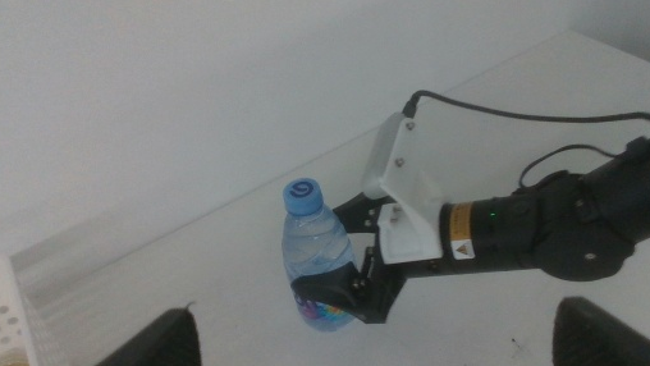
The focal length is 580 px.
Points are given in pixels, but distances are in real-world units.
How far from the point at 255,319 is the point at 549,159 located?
15.12 inches

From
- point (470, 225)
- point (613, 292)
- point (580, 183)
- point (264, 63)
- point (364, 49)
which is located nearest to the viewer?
point (580, 183)

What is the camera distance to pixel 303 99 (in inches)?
28.31

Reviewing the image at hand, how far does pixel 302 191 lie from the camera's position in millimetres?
467

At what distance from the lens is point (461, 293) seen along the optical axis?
0.562 metres

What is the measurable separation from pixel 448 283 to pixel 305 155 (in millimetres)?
280

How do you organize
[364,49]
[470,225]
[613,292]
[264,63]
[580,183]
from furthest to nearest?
[364,49] → [264,63] → [613,292] → [470,225] → [580,183]

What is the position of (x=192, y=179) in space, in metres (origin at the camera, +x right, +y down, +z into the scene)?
(-0.157, -0.004, 0.701)

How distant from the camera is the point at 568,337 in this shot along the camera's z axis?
107mm

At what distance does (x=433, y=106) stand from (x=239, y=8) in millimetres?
310

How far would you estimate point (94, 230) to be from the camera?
67.1 cm

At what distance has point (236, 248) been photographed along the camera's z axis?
0.679 meters

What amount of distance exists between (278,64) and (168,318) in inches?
23.11

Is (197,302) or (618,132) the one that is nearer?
(197,302)

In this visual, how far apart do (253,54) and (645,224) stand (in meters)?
0.445

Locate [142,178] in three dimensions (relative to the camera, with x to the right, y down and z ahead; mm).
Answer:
(-204, -5, 666)

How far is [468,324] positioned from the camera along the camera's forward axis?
1.754 ft

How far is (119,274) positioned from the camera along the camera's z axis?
2.253ft

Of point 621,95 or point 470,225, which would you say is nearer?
point 470,225

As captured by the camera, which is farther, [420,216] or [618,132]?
[618,132]

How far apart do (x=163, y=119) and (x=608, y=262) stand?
1.526 ft

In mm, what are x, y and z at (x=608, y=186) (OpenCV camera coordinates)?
(176, 2, 352)

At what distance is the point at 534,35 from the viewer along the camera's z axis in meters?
0.859
